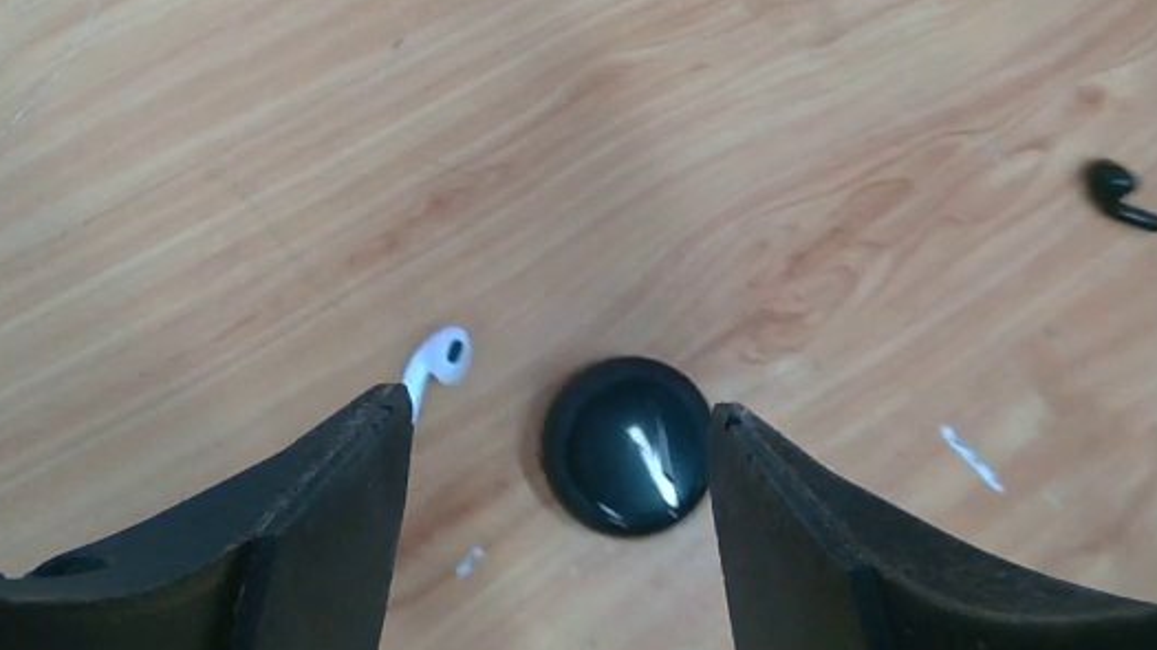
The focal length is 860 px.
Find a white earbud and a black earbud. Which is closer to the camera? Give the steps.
White earbud: pixel (444, 358), depth ≈ 23.5 cm
Black earbud: pixel (1109, 181), depth ≈ 28.1 cm
Depths: 23.5 < 28.1
Closer to the camera: white earbud
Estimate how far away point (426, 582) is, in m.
0.23
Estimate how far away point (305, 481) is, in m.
0.10
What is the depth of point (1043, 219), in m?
0.28
